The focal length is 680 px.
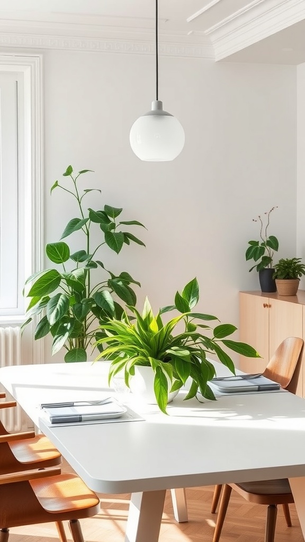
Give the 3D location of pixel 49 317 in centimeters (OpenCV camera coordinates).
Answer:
(-62, 28, 407)

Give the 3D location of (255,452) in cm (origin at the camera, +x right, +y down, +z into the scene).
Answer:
(29, 52, 192)

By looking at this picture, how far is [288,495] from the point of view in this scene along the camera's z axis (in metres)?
2.43

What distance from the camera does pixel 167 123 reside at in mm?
2775

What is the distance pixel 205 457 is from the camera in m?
1.88

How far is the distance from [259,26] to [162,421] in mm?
2946

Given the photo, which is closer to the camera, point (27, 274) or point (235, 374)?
point (235, 374)

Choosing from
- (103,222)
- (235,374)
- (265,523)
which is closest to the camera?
(235,374)

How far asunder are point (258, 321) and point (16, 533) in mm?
2298

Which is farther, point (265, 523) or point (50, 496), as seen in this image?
point (265, 523)

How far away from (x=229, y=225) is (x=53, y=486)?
2.97 metres

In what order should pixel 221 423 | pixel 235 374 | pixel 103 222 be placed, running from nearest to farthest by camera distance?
pixel 221 423 < pixel 235 374 < pixel 103 222

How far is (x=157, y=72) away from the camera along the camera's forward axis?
9.30ft

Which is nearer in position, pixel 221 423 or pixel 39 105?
pixel 221 423

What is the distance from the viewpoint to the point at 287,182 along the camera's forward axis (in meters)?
5.16

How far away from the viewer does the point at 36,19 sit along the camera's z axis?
14.6 ft

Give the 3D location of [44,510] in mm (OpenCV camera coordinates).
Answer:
(-348, 770, 2178)

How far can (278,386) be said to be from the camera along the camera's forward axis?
2.77 metres

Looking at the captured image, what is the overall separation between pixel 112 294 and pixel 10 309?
720 mm

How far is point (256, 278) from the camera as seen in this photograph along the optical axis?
203 inches

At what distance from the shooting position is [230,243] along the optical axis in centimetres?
505

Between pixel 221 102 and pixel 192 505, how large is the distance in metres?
2.84

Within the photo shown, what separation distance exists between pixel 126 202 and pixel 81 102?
2.45 ft
